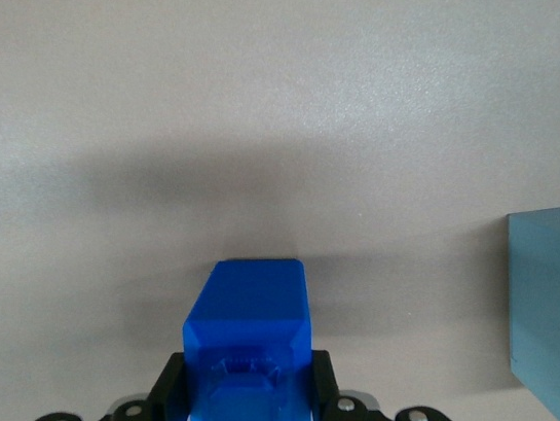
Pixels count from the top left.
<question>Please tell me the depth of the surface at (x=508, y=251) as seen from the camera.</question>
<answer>The surface at (x=508, y=251) sits 0.204 m from the camera.</answer>
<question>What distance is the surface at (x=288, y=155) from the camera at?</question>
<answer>The distance from the camera to the surface at (x=288, y=155) is 0.198 m.</answer>
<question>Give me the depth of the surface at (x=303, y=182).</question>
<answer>Measured from the camera, the surface at (x=303, y=182) is 0.200 m away.</answer>
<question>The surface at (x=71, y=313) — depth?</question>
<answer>The surface at (x=71, y=313) has a depth from the camera of 0.215 m.</answer>
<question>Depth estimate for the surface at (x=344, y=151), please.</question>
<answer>The camera sees the surface at (x=344, y=151) at a depth of 0.197 m.</answer>
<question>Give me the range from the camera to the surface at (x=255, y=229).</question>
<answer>From the lens, the surface at (x=255, y=229) is about 0.204 m away.</answer>
